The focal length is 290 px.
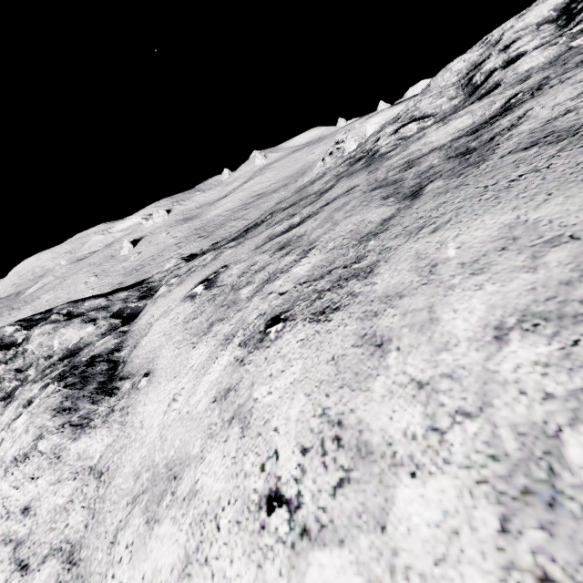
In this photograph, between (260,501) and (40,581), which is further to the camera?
(40,581)

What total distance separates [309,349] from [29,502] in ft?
10.4

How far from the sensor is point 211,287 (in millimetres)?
4312

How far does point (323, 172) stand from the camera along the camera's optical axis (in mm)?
9336

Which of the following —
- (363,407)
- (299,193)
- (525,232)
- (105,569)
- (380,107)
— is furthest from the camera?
(380,107)

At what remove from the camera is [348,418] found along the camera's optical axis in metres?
1.54

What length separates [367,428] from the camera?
1.45 metres

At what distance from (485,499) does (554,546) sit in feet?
0.63

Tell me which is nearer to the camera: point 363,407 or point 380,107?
point 363,407

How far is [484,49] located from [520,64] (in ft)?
8.85

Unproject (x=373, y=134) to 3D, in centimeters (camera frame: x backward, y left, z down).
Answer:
(-840, -238, -453)

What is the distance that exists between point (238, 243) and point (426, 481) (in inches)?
225

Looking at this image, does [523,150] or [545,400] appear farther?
[523,150]

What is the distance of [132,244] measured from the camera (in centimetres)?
6147

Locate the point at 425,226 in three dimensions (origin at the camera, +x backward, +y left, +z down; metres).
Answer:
(-2.23, -1.03, -0.50)

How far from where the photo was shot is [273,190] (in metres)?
49.6

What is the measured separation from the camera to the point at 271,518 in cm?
150

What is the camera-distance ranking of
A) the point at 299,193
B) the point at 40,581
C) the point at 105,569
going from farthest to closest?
the point at 299,193, the point at 40,581, the point at 105,569

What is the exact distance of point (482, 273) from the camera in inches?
64.2

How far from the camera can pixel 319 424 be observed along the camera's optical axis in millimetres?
1621

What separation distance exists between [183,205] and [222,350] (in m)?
81.8

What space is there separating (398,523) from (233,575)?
936 mm

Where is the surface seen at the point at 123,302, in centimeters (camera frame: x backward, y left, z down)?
(-685, 395, 27)
